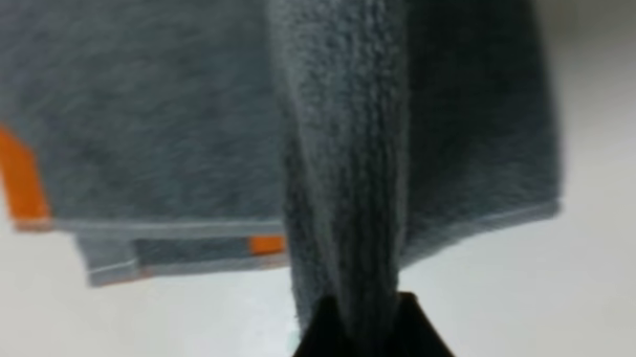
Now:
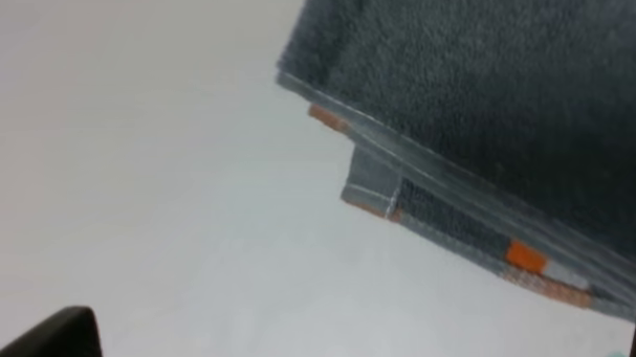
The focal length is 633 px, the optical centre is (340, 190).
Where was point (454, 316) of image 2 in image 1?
[186, 351]
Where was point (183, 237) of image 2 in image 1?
out of view
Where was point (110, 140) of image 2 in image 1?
out of view
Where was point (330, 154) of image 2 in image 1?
[19, 252]
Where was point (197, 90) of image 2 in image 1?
out of view
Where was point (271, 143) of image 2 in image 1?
out of view
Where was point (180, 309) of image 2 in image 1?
out of view
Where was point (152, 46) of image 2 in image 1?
out of view
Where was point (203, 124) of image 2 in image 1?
out of view
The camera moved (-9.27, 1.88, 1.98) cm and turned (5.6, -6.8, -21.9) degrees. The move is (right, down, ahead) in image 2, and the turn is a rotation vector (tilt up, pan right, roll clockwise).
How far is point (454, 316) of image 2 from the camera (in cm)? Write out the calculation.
In image 1: (186, 351)
Lens distortion: small
Corrected for the turn = (186, 351) rotated by (-5.6, 6.8, 21.9) degrees = (199, 356)
Parallax in x = 199 - 454 = -255 px
Pixels from centre = 199 - 340 = -141 px
Depth = (focal length × move right - pixels from centre × move ahead) / parallax = (633 × (-9.27) - (-141) × 1.98) / (-255) = (-5867.91 - (-279.18)) / (-255) = -5588.73 / (-255) = 21.9 cm
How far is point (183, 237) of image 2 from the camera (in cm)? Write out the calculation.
In image 1: out of view, so can't triangulate
Depth ≈ 25.1 cm
